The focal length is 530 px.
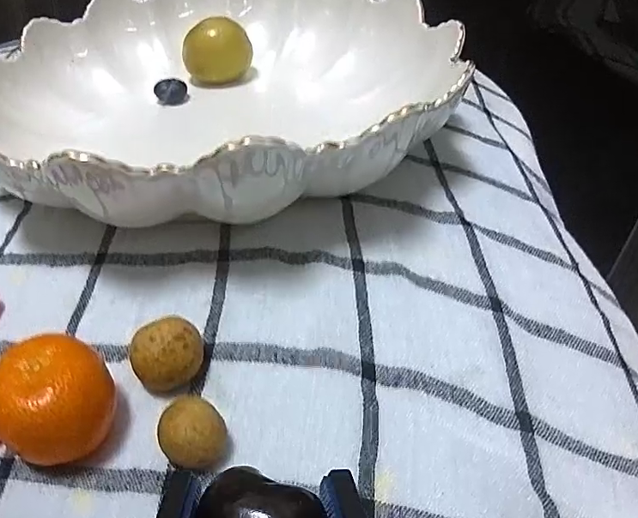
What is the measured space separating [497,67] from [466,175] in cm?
34.6

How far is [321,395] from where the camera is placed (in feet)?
0.599

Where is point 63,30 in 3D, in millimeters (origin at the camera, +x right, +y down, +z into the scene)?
(-177, -175, 329)

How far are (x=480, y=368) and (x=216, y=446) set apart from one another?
0.102 metres

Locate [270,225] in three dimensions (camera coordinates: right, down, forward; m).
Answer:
(-0.023, -0.016, 0.252)

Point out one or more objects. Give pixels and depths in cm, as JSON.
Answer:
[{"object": "small blueberry", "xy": [170, 91], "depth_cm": 32.6}, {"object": "white scalloped bowl", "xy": [165, 186], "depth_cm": 19.0}, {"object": "checked cloth", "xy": [467, 371], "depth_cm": 19.0}, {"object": "yellow-green round fruit", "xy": [216, 49], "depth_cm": 33.3}]

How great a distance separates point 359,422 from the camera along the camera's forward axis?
17.4 cm

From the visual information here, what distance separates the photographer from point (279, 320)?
20.8 centimetres

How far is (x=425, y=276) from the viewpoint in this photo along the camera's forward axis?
0.227 metres

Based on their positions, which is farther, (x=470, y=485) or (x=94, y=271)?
(x=94, y=271)

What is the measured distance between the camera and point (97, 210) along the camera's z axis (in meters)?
0.207

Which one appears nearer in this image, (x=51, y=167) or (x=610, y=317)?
(x=51, y=167)

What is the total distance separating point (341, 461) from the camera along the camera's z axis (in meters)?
0.163

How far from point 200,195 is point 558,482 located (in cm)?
16.4

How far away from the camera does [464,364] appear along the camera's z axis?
0.630 feet

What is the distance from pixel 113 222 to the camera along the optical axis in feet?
0.713

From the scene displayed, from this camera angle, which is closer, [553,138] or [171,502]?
[171,502]

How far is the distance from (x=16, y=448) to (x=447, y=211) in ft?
0.710
